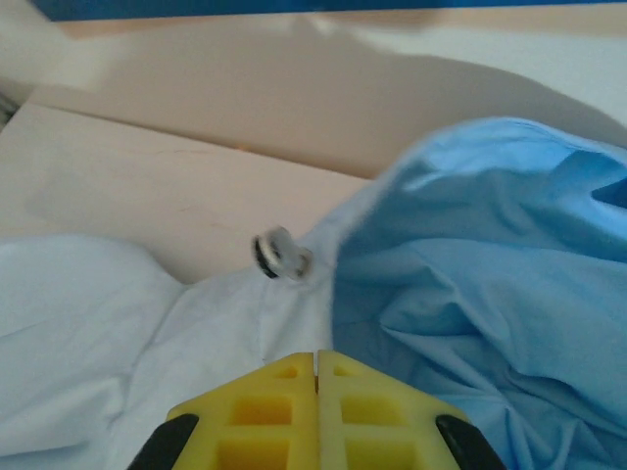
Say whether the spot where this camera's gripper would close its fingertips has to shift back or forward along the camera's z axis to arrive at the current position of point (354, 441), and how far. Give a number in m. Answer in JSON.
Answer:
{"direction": "back", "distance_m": 0.035}

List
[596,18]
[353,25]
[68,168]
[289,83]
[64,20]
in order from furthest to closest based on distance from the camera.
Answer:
[68,168], [64,20], [289,83], [353,25], [596,18]

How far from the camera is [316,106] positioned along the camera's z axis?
0.233m

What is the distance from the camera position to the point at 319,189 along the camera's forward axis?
11.21 inches

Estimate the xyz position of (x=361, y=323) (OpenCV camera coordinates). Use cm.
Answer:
(2.7, 4.8, 20.7)

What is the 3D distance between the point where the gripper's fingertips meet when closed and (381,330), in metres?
0.115

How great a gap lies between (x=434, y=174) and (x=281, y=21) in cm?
10.7

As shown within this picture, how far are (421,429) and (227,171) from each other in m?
0.297

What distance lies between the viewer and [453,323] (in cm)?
18.9

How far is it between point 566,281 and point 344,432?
0.157 meters

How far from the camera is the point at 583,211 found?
6.88 inches

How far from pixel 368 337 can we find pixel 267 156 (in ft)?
0.620

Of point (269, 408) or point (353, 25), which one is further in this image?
point (353, 25)

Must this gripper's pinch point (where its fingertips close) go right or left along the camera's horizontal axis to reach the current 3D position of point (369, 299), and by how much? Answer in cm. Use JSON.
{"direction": "right", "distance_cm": 3.1}

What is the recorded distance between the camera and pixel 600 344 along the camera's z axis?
15.7 cm

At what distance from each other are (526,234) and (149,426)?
21.9 centimetres

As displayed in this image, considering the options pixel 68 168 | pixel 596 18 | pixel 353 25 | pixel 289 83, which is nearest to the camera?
pixel 596 18

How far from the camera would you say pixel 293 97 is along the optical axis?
0.236 m

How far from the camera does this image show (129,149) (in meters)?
0.400

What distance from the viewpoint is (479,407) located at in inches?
6.33

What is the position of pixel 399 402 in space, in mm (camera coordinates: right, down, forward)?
(16, 30, 69)

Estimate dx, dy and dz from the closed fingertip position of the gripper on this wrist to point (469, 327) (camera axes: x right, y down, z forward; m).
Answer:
(0.076, 0.012, 0.094)

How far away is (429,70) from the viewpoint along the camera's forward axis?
16.7 centimetres

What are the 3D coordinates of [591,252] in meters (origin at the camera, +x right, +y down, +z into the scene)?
(0.132, 0.008, 0.180)

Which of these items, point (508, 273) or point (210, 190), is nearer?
point (508, 273)

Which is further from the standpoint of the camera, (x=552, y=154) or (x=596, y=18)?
(x=552, y=154)
